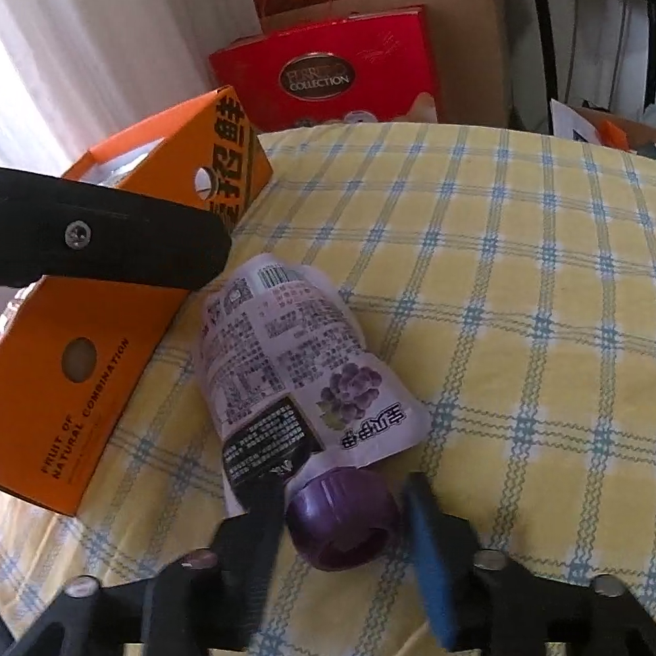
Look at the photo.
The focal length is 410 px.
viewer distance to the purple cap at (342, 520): 10.2 centimetres
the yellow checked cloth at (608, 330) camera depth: 14.1 centimetres
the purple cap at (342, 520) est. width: 3.0 centimetres
